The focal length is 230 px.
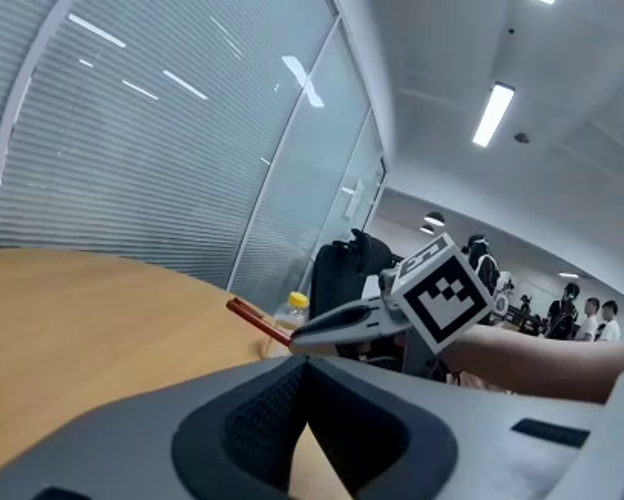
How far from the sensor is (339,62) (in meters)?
1.350

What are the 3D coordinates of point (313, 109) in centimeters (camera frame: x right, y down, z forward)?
(1.2, -89.8, 134.5)

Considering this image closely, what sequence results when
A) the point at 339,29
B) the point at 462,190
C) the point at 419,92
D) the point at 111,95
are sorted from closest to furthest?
the point at 111,95, the point at 339,29, the point at 419,92, the point at 462,190

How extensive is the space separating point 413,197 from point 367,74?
256.4cm

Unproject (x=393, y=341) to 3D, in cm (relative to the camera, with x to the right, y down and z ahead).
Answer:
(7.8, 8.8, 21.0)

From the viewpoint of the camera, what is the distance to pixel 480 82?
2100 millimetres

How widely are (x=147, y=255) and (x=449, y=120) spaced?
4.232 meters

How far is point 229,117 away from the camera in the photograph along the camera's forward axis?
0.873 m

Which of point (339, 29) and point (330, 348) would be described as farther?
point (339, 29)

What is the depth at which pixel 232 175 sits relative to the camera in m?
1.033

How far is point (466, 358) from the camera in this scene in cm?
19.8

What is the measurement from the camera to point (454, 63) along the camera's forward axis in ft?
6.716

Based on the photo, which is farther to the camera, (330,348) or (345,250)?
(345,250)

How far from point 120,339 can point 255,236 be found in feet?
3.451

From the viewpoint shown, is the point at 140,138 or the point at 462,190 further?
the point at 462,190

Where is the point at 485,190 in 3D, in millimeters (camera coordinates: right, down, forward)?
(2992, -1006, 3412)

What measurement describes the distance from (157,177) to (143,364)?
664mm

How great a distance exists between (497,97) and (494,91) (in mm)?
84

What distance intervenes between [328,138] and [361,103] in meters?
0.641

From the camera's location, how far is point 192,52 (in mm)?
606

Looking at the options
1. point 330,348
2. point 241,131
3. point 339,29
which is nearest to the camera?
point 330,348

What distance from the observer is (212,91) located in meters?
0.750

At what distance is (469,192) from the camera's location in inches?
137.57
